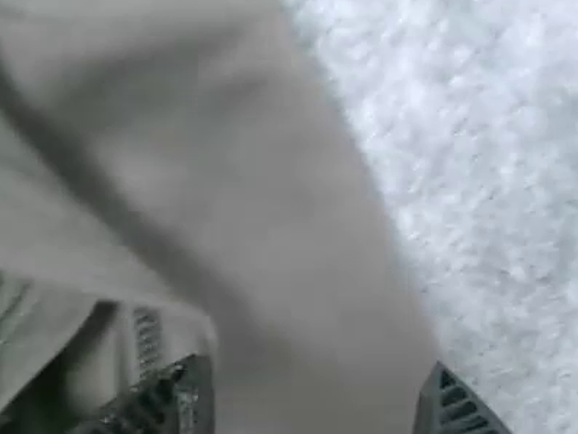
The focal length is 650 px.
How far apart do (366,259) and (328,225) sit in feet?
0.041

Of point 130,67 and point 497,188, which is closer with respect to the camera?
point 130,67

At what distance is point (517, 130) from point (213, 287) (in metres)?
0.077

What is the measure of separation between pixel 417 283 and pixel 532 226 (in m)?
0.031

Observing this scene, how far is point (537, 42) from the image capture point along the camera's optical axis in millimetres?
150

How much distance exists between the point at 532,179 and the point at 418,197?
2.7 centimetres

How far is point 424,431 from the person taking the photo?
0.109 meters

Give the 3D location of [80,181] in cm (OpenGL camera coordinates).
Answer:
(-4.4, 0.7, -13.7)

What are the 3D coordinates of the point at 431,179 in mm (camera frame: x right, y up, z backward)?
(33, 8, -153)

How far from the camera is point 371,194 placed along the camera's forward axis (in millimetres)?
150

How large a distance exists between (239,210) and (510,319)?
74 millimetres

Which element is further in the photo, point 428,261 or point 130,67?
point 428,261

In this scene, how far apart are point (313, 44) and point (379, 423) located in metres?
0.089

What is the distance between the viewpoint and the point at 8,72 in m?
0.130

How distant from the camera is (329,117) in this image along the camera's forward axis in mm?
144

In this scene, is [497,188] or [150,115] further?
[497,188]

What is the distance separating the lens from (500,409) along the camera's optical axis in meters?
0.171

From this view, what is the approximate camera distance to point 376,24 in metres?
0.143

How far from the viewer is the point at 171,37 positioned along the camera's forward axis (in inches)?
5.15

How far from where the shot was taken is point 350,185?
0.147 meters

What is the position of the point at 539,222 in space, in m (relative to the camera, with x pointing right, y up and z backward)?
(0.059, -0.001, -0.160)
